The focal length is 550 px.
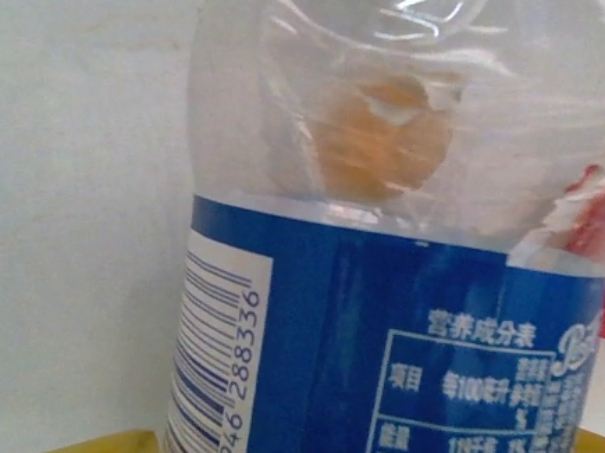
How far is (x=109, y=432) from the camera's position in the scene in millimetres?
116

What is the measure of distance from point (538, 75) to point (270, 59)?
54 mm

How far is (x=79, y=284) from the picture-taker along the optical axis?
113 millimetres

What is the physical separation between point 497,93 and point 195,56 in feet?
0.20

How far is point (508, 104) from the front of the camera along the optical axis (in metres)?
0.11

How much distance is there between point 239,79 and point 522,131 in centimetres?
5.7

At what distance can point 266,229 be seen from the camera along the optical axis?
0.06 metres

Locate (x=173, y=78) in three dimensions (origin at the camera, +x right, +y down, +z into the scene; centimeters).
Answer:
(-2.6, -2.9, 11.0)

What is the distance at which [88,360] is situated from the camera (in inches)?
4.52

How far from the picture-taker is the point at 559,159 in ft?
0.36

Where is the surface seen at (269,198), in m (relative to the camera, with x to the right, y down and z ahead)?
(-0.004, -0.003, 0.062)

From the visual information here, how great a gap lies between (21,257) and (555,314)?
100mm

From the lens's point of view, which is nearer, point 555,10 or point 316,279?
point 316,279

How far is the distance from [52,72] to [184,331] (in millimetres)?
66

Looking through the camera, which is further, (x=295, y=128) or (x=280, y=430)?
(x=295, y=128)

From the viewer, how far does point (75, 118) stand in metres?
0.11

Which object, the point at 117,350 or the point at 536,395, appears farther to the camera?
the point at 117,350

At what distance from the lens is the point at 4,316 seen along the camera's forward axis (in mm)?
113

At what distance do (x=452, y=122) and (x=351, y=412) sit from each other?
0.213ft

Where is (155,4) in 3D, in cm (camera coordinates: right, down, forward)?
(-2.9, -4.3, 10.9)

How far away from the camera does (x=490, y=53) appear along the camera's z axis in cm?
10.8
